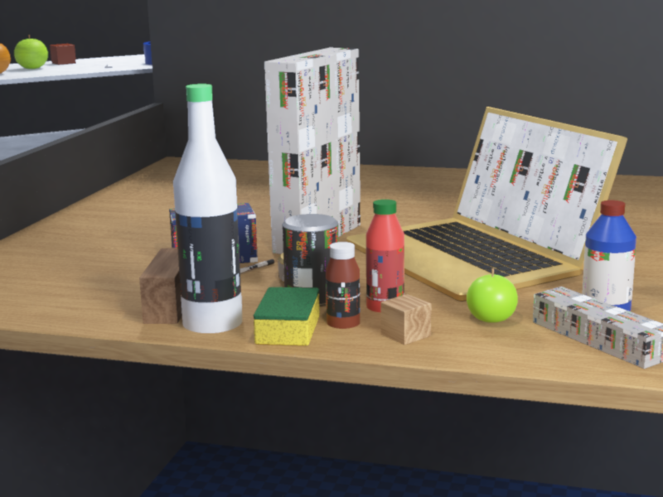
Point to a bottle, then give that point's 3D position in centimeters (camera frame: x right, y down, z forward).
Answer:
(610, 257), at (34.8, 1.1, 125.8)

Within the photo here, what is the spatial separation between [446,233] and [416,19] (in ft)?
2.00

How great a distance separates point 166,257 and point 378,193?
65.0cm

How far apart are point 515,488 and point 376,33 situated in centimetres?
103.7

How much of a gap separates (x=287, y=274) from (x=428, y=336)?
0.22 metres

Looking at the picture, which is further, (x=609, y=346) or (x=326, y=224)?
(x=326, y=224)

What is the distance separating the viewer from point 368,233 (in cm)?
129.2

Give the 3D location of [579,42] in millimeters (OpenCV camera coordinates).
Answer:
(482, -400, 1957)

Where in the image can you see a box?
(600, 325)

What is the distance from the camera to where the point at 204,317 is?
1.25 m

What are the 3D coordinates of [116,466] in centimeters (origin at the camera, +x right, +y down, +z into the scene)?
(-45.2, 45.9, 211.5)

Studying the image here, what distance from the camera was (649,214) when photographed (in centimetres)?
172.6

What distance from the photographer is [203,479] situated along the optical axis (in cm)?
230.0

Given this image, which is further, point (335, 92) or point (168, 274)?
point (335, 92)

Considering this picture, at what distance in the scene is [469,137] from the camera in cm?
206.9

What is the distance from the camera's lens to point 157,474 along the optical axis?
2322 millimetres

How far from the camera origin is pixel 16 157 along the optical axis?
1698 millimetres

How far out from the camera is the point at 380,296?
130.0 cm

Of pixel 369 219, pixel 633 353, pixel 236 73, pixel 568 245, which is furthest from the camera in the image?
pixel 236 73
